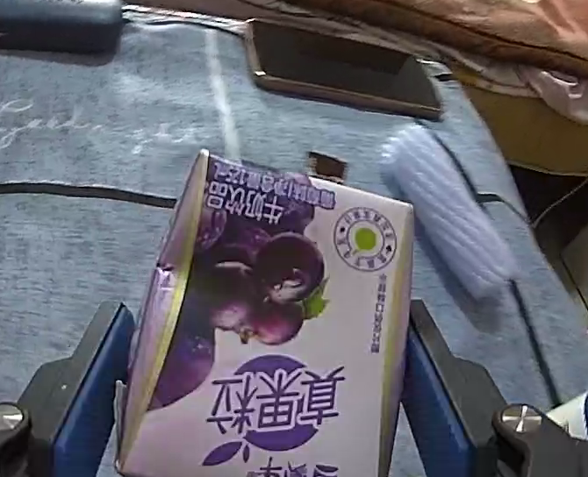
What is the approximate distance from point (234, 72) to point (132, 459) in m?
0.309

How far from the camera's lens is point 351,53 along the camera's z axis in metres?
0.412

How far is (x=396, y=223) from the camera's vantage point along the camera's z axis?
11.7cm

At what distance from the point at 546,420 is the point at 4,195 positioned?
0.241 m

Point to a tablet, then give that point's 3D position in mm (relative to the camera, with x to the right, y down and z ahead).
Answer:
[342,69], at (38, -126, 392)

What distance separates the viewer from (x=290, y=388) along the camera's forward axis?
99mm

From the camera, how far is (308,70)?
37.6cm

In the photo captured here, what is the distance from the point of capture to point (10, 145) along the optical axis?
0.252 m

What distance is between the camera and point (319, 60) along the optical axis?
0.389m

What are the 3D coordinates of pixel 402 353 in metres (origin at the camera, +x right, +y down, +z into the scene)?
(0.022, 0.024, 0.107)

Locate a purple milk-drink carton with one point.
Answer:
(276, 350)

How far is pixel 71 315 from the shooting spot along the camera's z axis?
0.212m

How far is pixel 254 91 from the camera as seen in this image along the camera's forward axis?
35.0cm

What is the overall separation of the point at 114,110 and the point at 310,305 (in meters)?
0.230

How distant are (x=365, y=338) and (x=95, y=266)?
161 millimetres

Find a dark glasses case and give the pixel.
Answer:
[17, 14]

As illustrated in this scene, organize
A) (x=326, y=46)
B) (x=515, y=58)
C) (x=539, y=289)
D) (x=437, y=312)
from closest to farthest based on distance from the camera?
(x=437, y=312)
(x=539, y=289)
(x=326, y=46)
(x=515, y=58)

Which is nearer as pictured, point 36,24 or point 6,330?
point 6,330

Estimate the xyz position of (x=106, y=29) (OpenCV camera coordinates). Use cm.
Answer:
(-12.0, -13.3, 31.5)

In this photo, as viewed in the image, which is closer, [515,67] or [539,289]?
[539,289]

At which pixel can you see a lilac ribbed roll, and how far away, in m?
(443, 227), 0.293 m
